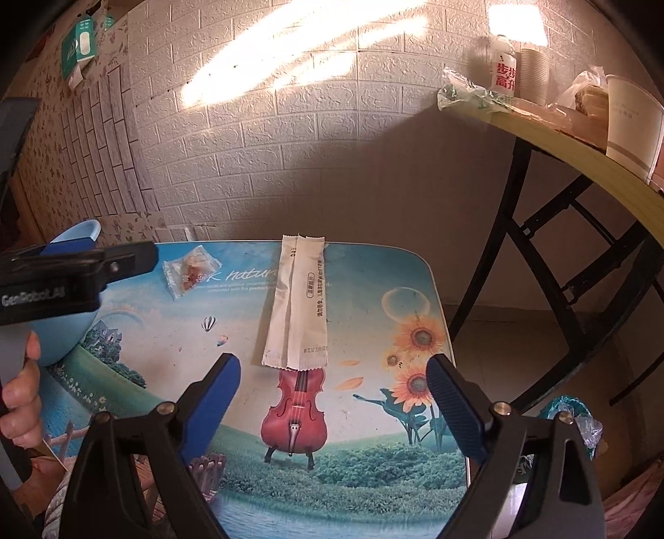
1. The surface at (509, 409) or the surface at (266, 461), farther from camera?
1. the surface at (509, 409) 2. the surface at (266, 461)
2
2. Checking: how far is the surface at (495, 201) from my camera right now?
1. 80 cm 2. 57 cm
2
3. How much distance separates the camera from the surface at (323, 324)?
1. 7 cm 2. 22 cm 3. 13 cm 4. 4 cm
2
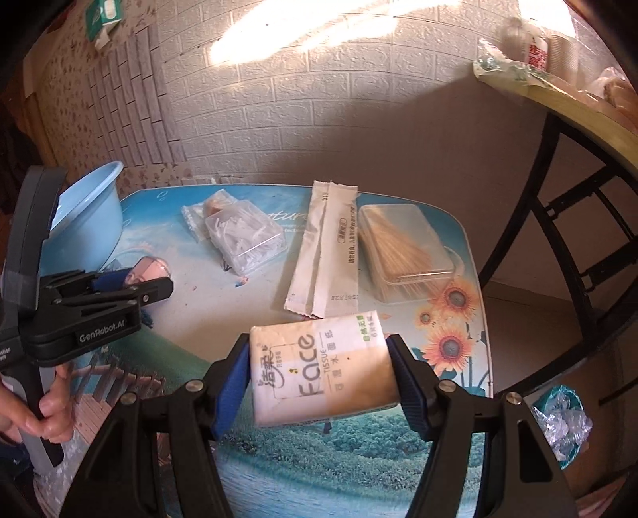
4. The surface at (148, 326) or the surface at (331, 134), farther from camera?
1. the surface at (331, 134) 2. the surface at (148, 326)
1
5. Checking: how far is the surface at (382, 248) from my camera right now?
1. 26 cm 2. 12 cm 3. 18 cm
3
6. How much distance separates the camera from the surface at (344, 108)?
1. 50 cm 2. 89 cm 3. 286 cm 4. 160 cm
1
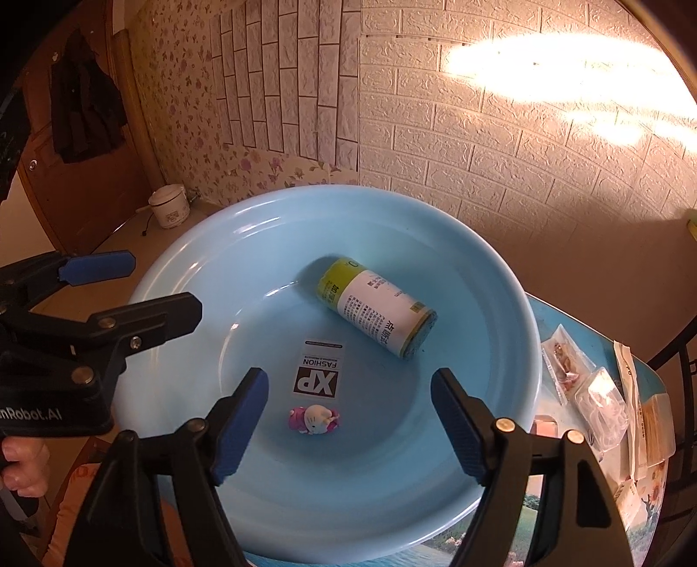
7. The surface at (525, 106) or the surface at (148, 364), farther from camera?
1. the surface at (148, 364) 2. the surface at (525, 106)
2
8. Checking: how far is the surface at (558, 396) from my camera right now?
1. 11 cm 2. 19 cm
2
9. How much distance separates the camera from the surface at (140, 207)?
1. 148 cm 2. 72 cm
1
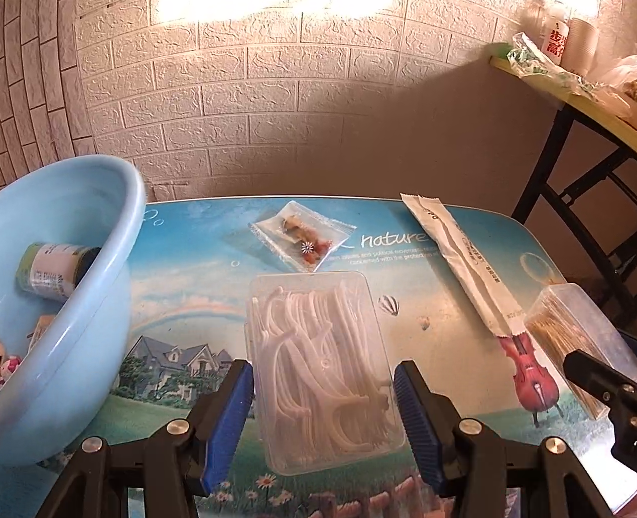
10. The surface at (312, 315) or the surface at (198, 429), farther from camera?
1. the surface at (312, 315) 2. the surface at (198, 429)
1
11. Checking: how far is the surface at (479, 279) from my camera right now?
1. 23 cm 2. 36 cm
1
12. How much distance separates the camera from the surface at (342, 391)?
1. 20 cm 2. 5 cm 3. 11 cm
3
